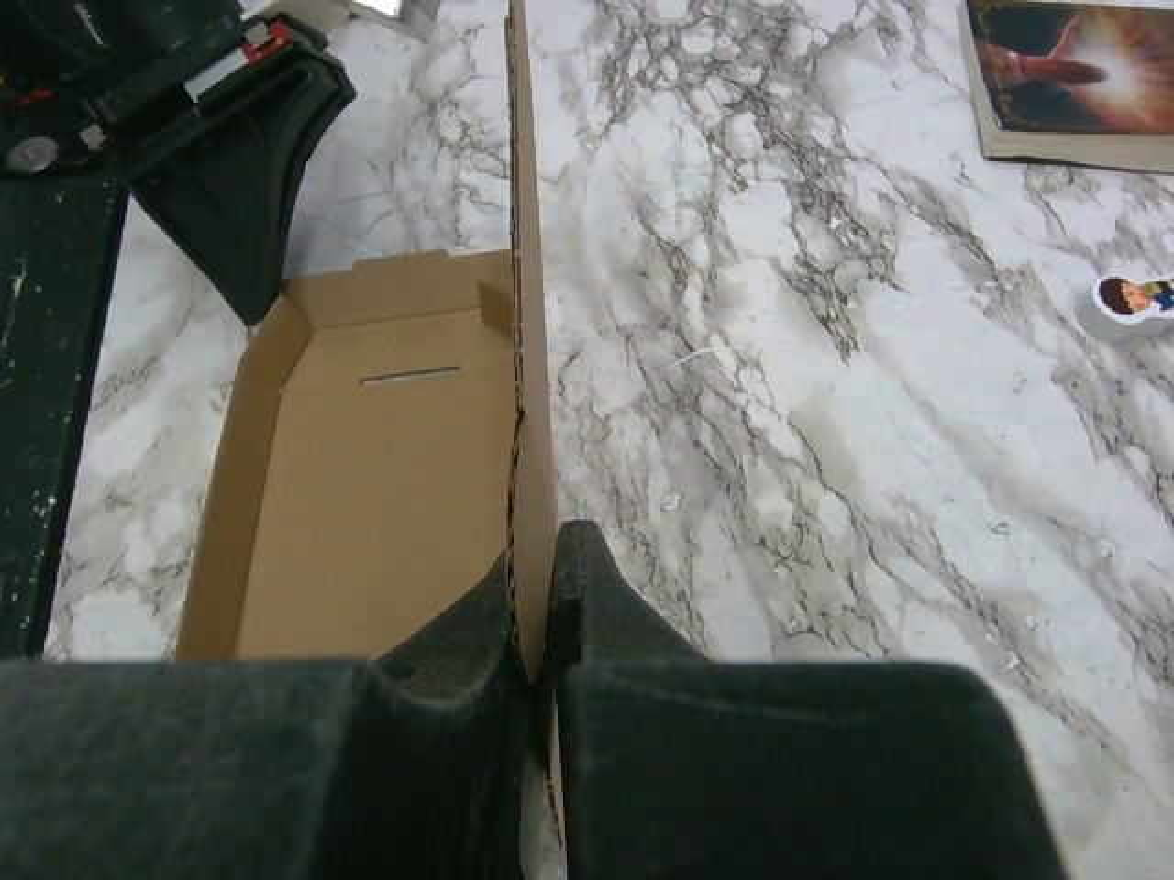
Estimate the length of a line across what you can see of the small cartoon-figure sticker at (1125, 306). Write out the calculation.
True span ≈ 3.1 cm
Endpoints: (1125, 277), (1125, 338)
Span in pixels = 338 − 277 = 61 px
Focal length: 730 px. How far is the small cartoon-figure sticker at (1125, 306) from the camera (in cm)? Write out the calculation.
Distance = focal length × true span ÷ span in pixels = 730 × 3.1 ÷ 61 = 37.1 cm
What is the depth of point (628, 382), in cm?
35.5
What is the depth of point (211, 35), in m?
0.282
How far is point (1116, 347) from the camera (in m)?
0.358
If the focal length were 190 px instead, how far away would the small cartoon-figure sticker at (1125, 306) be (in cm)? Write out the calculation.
Distance = focal length × true span ÷ span in pixels = 190 × 3.1 ÷ 61 = 9.7 cm
